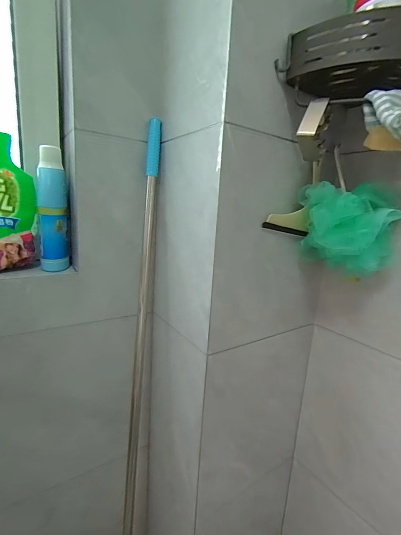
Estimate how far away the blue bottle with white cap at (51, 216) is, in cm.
56.7
